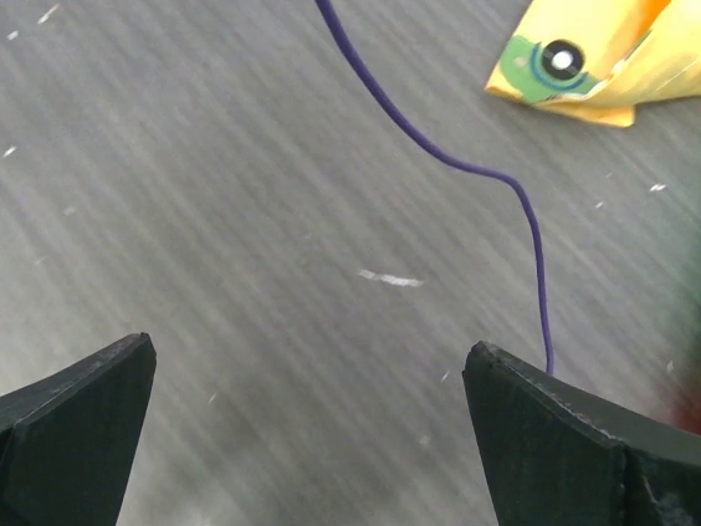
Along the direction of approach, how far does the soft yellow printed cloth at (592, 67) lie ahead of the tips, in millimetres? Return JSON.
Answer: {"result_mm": 132}
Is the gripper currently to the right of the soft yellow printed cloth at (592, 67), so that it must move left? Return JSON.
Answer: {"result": false}
